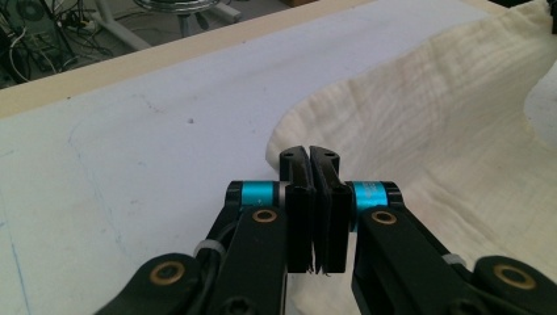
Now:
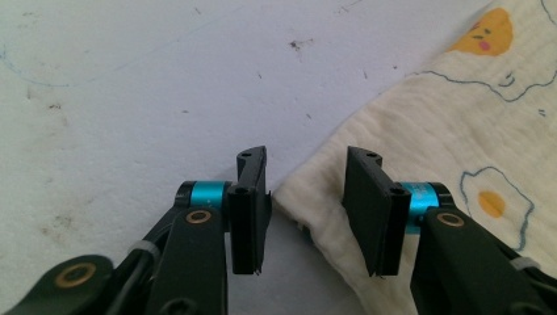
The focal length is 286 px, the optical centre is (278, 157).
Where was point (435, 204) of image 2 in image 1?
on the gripper
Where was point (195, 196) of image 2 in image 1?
on the gripper
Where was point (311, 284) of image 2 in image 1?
out of view
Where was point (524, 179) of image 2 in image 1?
out of view
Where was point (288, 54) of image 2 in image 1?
hidden
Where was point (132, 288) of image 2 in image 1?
on the gripper
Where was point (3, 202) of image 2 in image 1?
out of view
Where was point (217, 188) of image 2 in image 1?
on the gripper
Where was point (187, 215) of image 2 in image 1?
on the gripper
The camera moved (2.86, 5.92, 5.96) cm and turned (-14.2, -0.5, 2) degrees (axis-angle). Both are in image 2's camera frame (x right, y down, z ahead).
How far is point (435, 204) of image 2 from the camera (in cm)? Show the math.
Match in image 1: it moves with the camera, so can't triangulate
Depth ≈ 7.6 cm
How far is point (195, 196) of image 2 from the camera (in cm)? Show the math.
Match in image 1: it moves with the camera, so can't triangulate
Depth ≈ 7.9 cm
